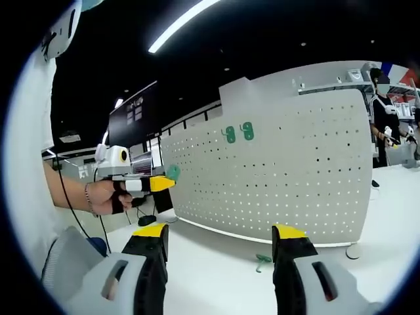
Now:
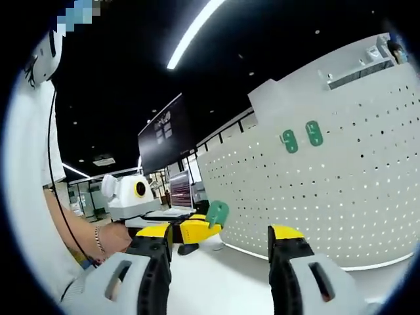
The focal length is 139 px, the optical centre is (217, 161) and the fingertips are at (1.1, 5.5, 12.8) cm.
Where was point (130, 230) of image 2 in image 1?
[114, 183]
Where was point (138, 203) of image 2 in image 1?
[121, 165]
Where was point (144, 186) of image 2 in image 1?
[126, 154]
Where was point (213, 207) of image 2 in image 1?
[170, 168]
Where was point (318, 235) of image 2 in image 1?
[268, 219]
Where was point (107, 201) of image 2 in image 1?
[96, 164]
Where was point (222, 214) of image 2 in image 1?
[176, 174]
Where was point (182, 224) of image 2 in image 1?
[151, 177]
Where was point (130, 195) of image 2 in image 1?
[117, 159]
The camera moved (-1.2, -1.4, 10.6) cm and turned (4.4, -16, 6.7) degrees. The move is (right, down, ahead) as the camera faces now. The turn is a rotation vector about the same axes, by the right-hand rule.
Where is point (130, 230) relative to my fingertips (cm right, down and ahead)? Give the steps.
Same point in image 1: (114, 183)
Lens distortion: too large to triangulate
Depth: about 14.8 cm
Right of the camera: about -12.2 cm
Down from the camera: about 9.7 cm
From the fingertips = (right, down, depth) - fingertips = (-12.2, 9.7, 14.8) - (1.1, 5.5, 12.8) = (-13.3, 4.2, 2.0) cm
Would closing now pinch that exact spot? no
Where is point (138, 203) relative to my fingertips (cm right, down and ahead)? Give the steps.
Same point in image 1: (121, 165)
Lens distortion: too large to triangulate
Depth: about 18.0 cm
Right of the camera: about -12.1 cm
Down from the camera: about 6.4 cm
From the fingertips = (right, down, depth) - fingertips = (-12.1, 6.4, 18.0) - (1.1, 5.5, 12.8) = (-13.2, 0.9, 5.2) cm
Would closing now pinch that exact spot? no
